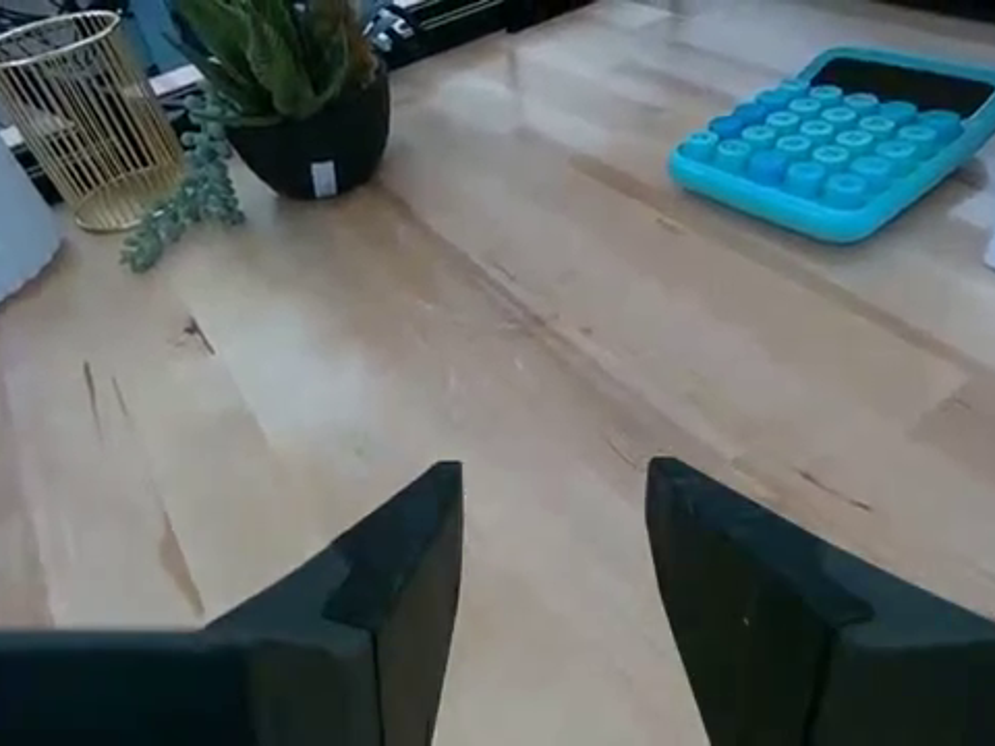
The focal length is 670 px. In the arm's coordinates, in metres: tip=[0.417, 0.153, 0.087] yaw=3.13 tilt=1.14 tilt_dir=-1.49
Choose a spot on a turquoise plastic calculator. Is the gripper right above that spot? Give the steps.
Turquoise plastic calculator: at (853, 141)
Spot straight below the gripper: (614, 697)
Error right in the image ≈ 0.137 m
Error up in the image ≈ 0.233 m
Image right, in the arm's axes = (cos(yaw), sin(yaw)) = (cos(3.13), sin(3.13)) = (-1.000, 0.012)
Image up, in the arm's axes = (-sin(yaw), cos(yaw)) = (-0.012, -1.000)
Move = error right · image right + error up · image up = 0.137 · (-1.000, 0.012) + 0.233 · (-0.012, -1.000) = (-0.140, -0.231) m
Target = tip + move = (0.417, 0.153) + (-0.140, -0.231) = (0.277, -0.078) m
Distance to move = √((-0.140)² + (-0.231)²) = 0.270 m
Lined up (within 0.02 m)? 0.270 ≥ 0.02, so no
